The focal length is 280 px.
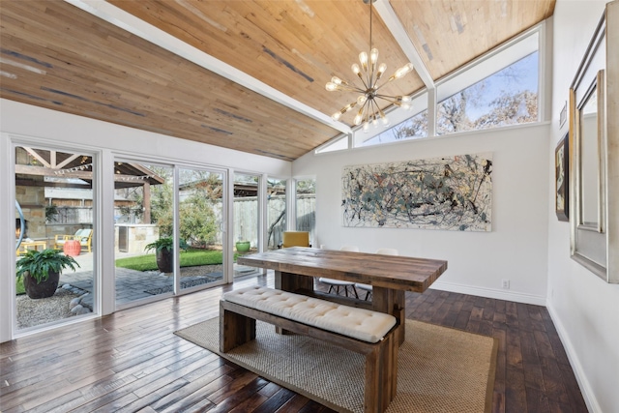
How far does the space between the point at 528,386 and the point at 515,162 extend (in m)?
2.94

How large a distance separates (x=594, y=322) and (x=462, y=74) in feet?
12.5

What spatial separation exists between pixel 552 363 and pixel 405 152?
3.26 m

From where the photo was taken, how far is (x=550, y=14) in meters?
3.69

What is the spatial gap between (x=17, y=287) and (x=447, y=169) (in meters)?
5.49

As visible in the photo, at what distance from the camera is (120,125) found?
11.5ft

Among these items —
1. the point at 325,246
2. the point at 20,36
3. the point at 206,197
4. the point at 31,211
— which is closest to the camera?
the point at 20,36

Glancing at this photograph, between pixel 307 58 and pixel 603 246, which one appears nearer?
pixel 603 246

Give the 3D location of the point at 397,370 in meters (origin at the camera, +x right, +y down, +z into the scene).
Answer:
(0.65, 1.22, 2.09)

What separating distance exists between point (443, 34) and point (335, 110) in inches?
69.7

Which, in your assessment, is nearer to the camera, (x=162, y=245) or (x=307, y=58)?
(x=307, y=58)

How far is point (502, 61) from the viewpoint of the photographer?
4109 mm

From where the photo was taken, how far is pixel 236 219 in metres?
5.19

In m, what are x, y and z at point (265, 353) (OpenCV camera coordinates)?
(-0.39, 1.31, 2.50)

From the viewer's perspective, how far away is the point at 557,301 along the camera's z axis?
3.07 metres

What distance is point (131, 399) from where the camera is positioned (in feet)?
6.21

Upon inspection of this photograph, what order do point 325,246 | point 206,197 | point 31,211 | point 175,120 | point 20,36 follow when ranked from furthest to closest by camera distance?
point 325,246 → point 206,197 → point 175,120 → point 31,211 → point 20,36

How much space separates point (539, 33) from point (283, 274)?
15.3ft

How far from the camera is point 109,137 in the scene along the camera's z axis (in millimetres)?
3422

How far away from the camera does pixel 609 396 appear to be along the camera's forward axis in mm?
1531

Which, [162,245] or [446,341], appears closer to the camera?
[446,341]

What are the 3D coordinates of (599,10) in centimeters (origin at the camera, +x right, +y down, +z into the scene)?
(179, -121, 174)

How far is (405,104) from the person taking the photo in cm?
265
